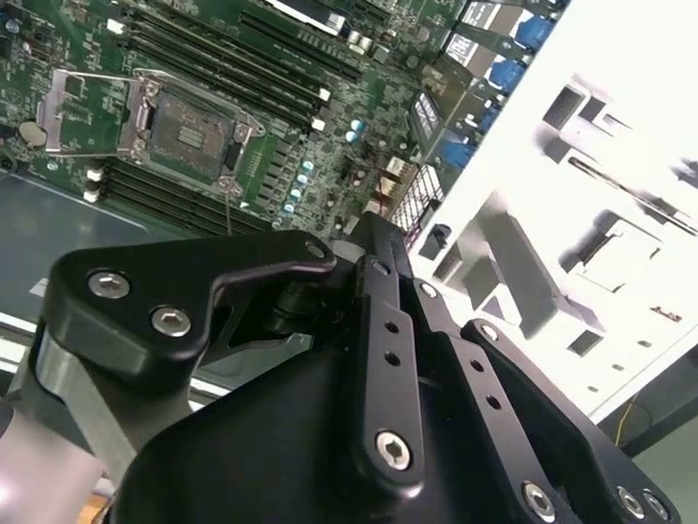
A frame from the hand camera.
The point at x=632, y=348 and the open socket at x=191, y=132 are 48.8 centimetres apart.
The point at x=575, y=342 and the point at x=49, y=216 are 47.7 centimetres apart.
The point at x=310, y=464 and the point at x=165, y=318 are 3.3 centimetres apart.
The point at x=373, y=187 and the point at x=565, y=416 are 26.8 centimetres apart.
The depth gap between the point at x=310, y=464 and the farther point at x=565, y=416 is 3.1 centimetres.
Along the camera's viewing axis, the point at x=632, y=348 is 46.2 centimetres out.
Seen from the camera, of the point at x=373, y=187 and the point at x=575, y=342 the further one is the point at x=575, y=342.
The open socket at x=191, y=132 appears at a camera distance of 33.4 centimetres.
